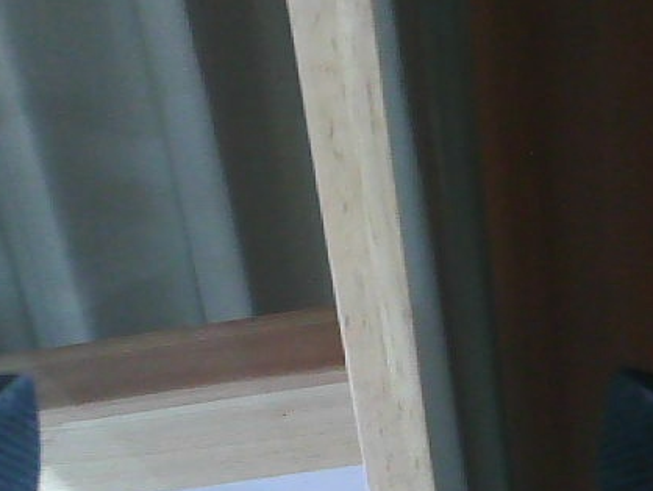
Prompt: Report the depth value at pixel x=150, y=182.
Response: approximately 22.9 inches

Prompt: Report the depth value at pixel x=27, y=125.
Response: approximately 22.6 inches

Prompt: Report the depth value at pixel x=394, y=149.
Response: approximately 5.2 inches

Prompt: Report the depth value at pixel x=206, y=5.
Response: approximately 21.7 inches

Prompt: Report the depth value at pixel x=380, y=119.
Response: approximately 5.0 inches

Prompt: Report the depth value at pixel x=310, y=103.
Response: approximately 5.0 inches

